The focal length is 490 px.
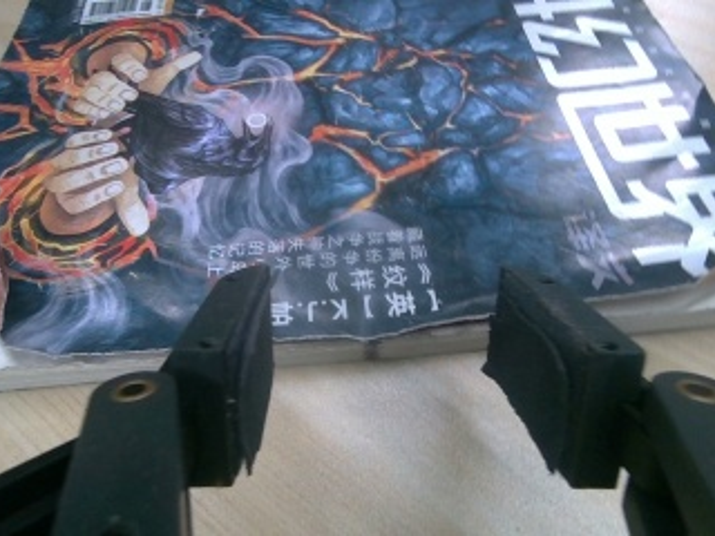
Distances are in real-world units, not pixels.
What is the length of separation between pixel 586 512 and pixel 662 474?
0.067 meters

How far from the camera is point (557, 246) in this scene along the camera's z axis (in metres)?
0.147

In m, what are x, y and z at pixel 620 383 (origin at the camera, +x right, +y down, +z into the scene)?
(0.037, 0.016, 0.069)

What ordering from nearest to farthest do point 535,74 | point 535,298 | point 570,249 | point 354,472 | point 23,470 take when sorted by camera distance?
point 23,470 < point 535,298 < point 354,472 < point 570,249 < point 535,74

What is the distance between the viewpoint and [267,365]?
91 mm

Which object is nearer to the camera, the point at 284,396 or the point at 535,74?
the point at 284,396

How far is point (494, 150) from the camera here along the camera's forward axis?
0.540 ft

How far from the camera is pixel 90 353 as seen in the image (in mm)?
129

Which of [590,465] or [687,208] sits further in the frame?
[687,208]

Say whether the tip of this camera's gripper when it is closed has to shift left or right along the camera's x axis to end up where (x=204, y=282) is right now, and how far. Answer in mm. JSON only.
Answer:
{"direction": "left", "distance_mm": 49}

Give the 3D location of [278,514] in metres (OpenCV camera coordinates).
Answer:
(-0.020, 0.060, 0.118)

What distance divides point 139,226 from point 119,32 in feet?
0.340

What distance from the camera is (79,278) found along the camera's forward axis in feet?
0.460

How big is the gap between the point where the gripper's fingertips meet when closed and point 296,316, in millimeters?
31

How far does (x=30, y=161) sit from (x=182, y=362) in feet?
0.454

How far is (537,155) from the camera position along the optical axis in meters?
0.165

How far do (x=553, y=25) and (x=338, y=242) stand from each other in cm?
13.5

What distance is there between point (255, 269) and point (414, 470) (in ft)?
0.219

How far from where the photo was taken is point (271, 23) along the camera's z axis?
0.199 metres

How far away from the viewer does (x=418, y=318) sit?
134 millimetres

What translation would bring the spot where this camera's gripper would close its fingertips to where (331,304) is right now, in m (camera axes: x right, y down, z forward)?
(-0.012, 0.004, 0.023)

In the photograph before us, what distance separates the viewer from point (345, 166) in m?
0.161

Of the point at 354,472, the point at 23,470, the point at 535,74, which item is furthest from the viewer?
the point at 535,74

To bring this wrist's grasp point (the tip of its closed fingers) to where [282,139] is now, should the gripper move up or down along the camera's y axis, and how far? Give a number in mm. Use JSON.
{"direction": "up", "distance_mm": 51}

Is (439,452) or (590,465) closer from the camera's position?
(590,465)

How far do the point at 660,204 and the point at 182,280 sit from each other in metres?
0.150

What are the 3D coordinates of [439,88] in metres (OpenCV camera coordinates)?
(0.030, -0.066, 0.179)
